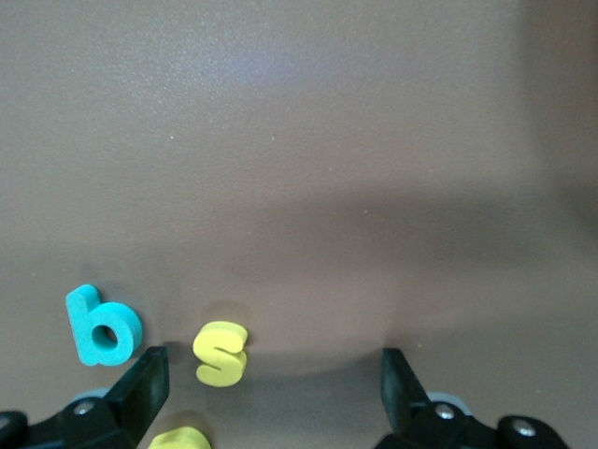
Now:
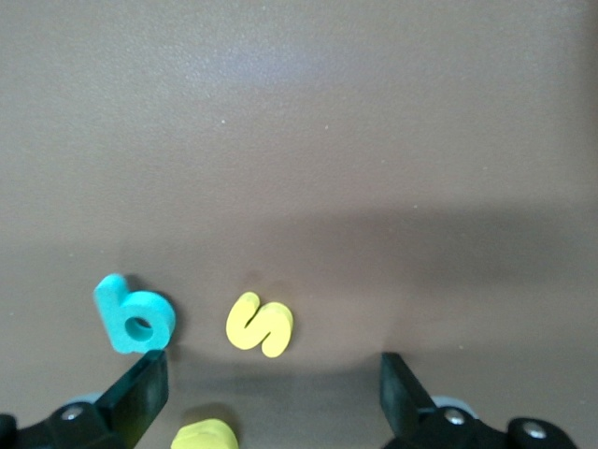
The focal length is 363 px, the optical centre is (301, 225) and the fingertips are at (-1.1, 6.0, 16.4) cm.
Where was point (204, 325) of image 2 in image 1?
[174, 331]
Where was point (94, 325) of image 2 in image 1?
[65, 333]
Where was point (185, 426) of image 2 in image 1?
[159, 434]
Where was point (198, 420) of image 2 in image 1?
[171, 428]
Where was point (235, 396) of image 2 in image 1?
[206, 403]
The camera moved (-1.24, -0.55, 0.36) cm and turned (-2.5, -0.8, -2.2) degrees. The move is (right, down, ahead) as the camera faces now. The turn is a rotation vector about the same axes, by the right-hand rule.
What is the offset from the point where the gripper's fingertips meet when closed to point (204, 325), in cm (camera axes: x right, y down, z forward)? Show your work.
In image 1: (174, 331)
Lens distortion: small
Without the rotation = (174, 331) rotated by (2.5, 0.8, 2.2) degrees = (177, 309)
Parallax in x = 177 - 204 = -27 px
Pixels from centre = 177 - 301 = -124 px
Depth = (focal length · move right - pixels from centre · move ahead) / parallax = (363 · (-1.24) - (-124) · 0.36) / (-27) = (-450.12 - (-44.64)) / (-27) = -405.48 / (-27) = 15.0 cm
Right of the camera = (x - centre x) · depth / focal length = (204 - 301) · 15.0 / 363 = -4.0 cm
Down from the camera = (y - centre y) · depth / focal length = (325 - 225) · 15.0 / 363 = 4.1 cm
From the fingertips = (right, down, depth) - fingertips = (-4.0, 4.1, 15.0) - (-1.1, 6.0, 16.4) = (-2.9, -1.9, -1.4) cm
Between the fingers? no
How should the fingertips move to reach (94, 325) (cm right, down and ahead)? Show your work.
In image 1: (65, 333)
Lens distortion: small
Without the rotation = (65, 333) rotated by (2.5, 0.8, 2.2) degrees = (71, 306)
Parallax in x = 71 - 94 = -23 px
Pixels from centre = 71 - 301 = -230 px
Depth = (focal length · move right - pixels from centre · move ahead) / parallax = (363 · (-1.24) - (-230) · 0.36) / (-23) = (-450.12 - (-82.8)) / (-23) = -367.32 / (-23) = 16.0 cm
Right of the camera = (x - centre x) · depth / focal length = (94 - 301) · 16.0 / 363 = -9.1 cm
Down from the camera = (y - centre y) · depth / focal length = (325 - 225) · 16.0 / 363 = 4.4 cm
From the fingertips = (right, down, depth) - fingertips = (-9.1, 4.4, 16.0) - (-1.1, 6.0, 16.4) = (-8.0, -1.6, -0.4) cm
Between the fingers? no
